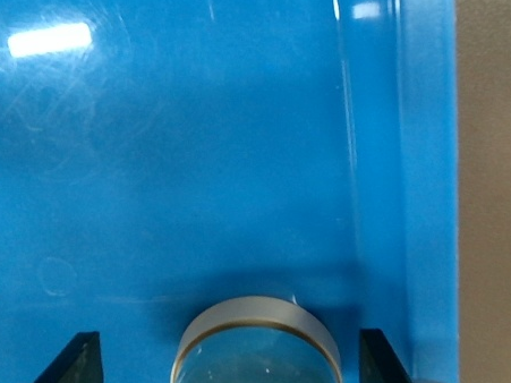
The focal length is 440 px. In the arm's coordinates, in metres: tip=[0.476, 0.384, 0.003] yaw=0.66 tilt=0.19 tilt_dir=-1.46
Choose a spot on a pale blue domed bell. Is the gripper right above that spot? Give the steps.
Pale blue domed bell: pixel (256, 374)
Going straight down, the gripper lands at: (229, 338)
Offset right in the picture ≈ 0.012 m
Offset up in the picture ≈ 0.006 m (as if seen from straight overhead; perspective puts the point's pixel below the landing spot)
Picture right, in the arm's axes = (cos(yaw), sin(yaw)) = (cos(0.66), sin(0.66)) = (0.790, 0.613)
Picture up, in the arm's axes = (-sin(yaw), cos(yaw)) = (-0.613, 0.790)
Move = offset right × picture right + offset up × picture up = 0.012 × (0.790, 0.613) + 0.006 × (-0.613, 0.790) = (0.006, 0.012) m
New position = tip + move = (0.476, 0.384) + (0.006, 0.012) = (0.482, 0.396) m
Length of the move = √(0.006² + 0.012²) = 0.013 m
Lined up (within 0.02 m)? 0.013 < 0.02, so yes
